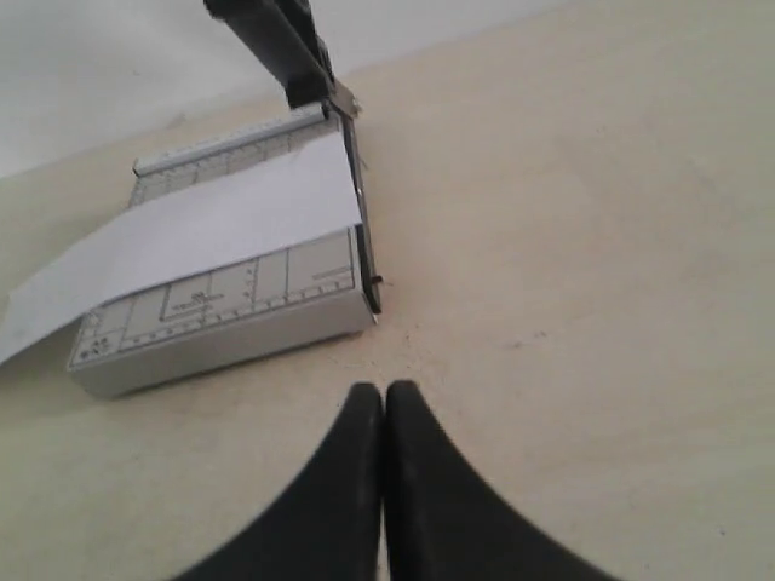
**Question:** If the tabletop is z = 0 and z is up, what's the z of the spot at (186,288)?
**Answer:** 1.4 in

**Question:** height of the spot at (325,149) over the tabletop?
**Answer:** 1.5 in

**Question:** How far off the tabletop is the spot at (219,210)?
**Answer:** 1.5 in

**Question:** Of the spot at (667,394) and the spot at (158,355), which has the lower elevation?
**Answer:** The spot at (667,394)

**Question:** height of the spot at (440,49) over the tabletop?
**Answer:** 0.0 in

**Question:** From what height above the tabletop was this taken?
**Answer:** 10.2 in

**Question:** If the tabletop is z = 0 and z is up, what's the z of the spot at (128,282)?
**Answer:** 1.5 in

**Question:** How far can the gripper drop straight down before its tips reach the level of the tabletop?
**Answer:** 6.2 in

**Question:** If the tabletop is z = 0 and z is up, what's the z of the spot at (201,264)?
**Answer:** 1.5 in

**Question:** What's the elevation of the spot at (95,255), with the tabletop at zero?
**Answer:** 1.6 in

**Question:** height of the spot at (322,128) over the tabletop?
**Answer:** 1.5 in

